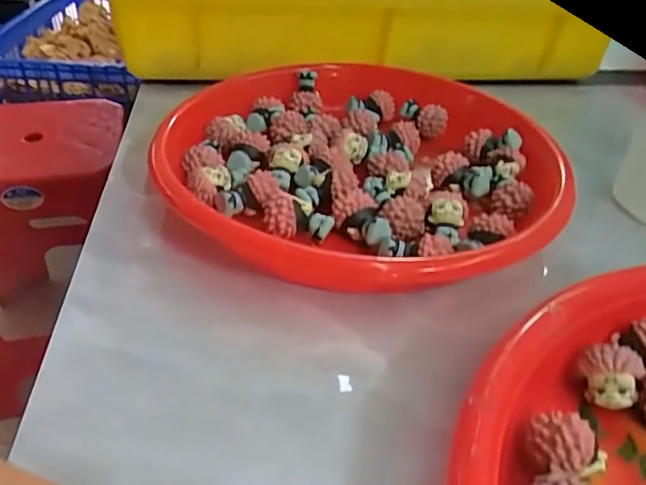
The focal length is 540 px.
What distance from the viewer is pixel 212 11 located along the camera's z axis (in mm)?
324

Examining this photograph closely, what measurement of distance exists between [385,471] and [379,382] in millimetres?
31

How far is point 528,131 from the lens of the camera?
0.943 feet

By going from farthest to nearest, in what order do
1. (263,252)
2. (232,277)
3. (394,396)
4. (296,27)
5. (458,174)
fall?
1. (296,27)
2. (458,174)
3. (232,277)
4. (263,252)
5. (394,396)

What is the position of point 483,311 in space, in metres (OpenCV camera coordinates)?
(0.064, 0.028, 0.217)

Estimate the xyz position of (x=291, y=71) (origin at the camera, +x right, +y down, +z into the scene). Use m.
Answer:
(-0.019, -0.105, 0.333)

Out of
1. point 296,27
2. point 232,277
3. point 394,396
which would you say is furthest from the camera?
point 296,27

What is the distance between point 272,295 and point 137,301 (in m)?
0.05

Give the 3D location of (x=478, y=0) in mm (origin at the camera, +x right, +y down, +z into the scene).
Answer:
(99, -153, 343)

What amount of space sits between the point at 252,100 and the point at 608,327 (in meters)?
0.22

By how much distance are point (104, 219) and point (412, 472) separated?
0.18 metres

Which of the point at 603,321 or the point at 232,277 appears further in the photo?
the point at 232,277

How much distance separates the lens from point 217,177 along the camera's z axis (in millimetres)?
250

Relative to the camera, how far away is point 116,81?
138.9 cm

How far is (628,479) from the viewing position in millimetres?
162

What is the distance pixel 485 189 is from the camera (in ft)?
0.87

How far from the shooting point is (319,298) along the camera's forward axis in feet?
0.71

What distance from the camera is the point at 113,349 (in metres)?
0.19

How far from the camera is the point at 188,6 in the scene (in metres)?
0.34

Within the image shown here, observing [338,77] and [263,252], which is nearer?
[263,252]

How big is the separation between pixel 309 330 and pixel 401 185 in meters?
0.09

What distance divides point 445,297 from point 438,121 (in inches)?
5.41

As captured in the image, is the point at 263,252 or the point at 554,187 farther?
the point at 554,187
